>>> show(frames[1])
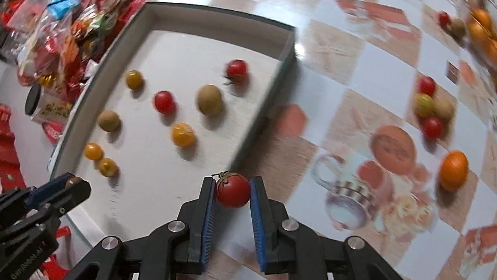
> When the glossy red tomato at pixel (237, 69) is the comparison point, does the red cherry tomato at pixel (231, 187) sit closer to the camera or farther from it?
closer
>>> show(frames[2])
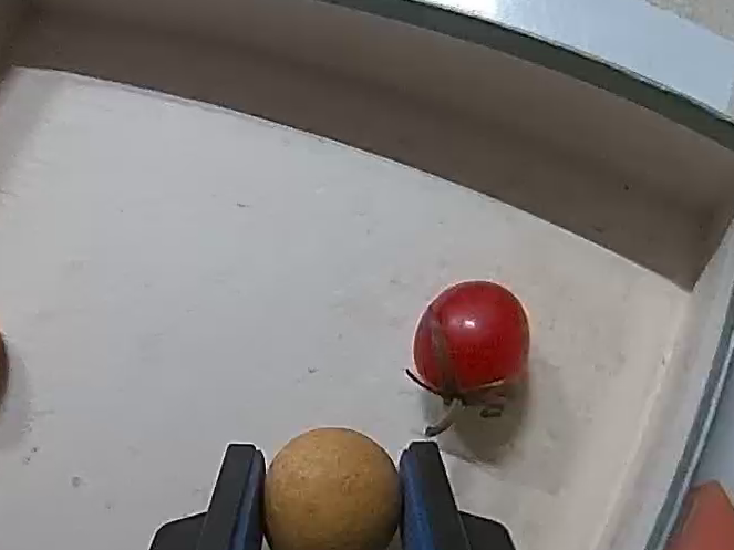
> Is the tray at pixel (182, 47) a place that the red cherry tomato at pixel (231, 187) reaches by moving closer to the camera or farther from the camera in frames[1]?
farther
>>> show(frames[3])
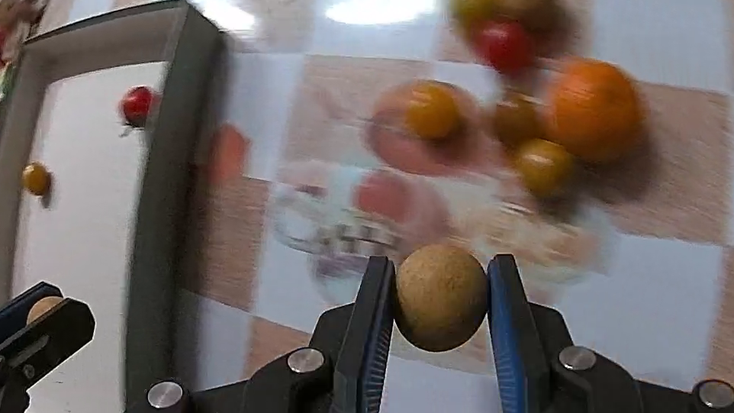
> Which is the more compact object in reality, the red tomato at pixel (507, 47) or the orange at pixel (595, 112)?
red tomato
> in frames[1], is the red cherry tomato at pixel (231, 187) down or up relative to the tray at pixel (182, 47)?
down
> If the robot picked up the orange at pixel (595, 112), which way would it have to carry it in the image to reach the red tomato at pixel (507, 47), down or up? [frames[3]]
up
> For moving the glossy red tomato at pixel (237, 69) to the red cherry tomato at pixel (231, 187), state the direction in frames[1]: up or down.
down
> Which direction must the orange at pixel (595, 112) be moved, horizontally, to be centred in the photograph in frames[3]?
left
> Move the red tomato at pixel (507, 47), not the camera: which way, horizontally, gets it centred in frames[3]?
left
